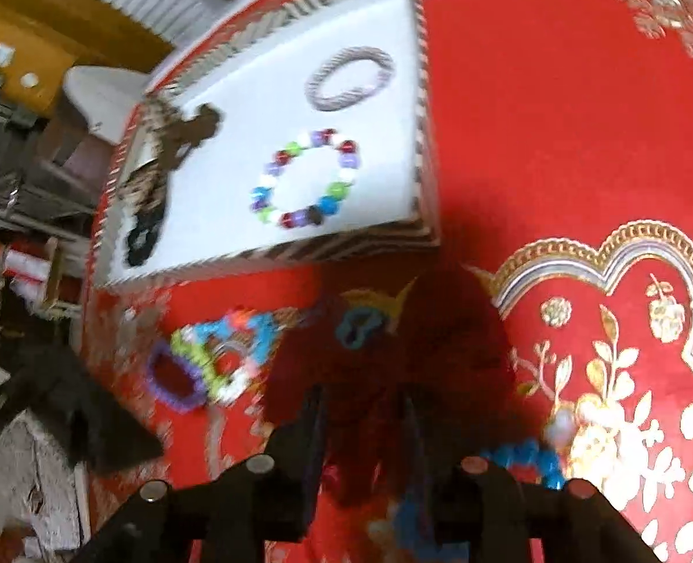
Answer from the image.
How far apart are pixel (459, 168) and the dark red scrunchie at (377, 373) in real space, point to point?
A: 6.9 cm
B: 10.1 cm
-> B
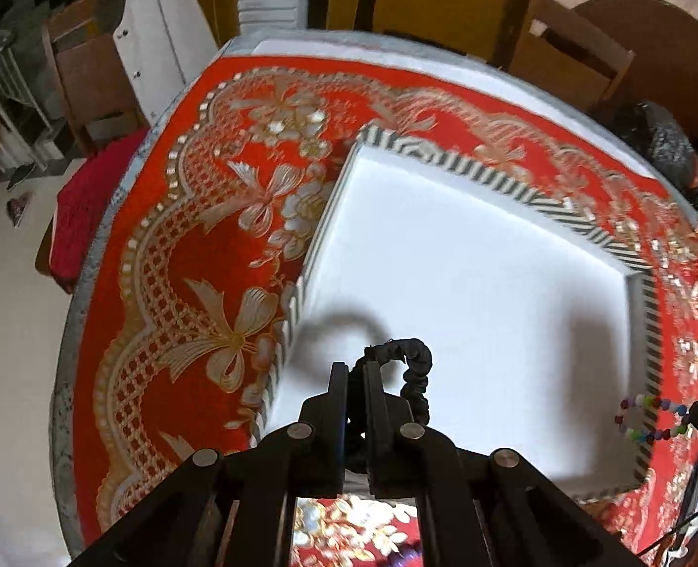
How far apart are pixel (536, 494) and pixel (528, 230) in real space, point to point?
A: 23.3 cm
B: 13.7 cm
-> A
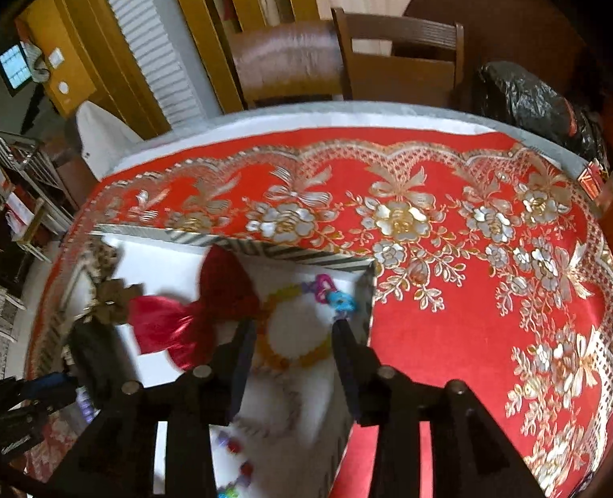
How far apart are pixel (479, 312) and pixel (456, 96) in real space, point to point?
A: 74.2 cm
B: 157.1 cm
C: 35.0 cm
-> A
